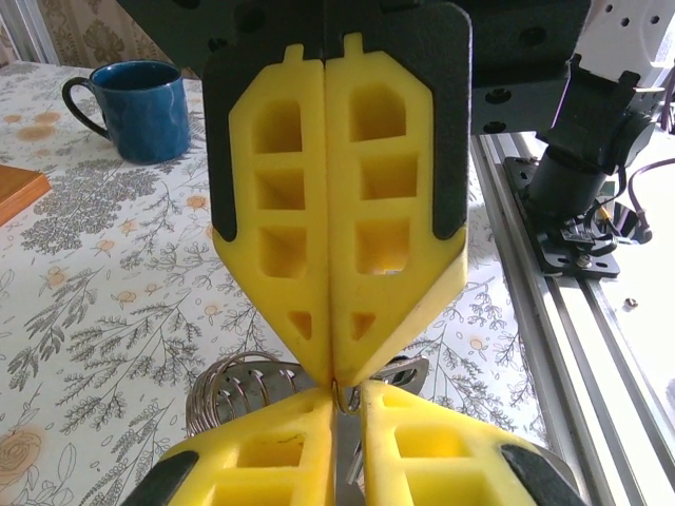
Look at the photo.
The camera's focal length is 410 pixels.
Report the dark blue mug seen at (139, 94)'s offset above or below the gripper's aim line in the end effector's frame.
Move 3.9 centimeters up.
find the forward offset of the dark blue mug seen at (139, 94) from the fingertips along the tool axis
I'd say 35.2 centimeters.
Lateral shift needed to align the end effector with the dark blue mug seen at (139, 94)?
Close to 19.8 centimeters left.
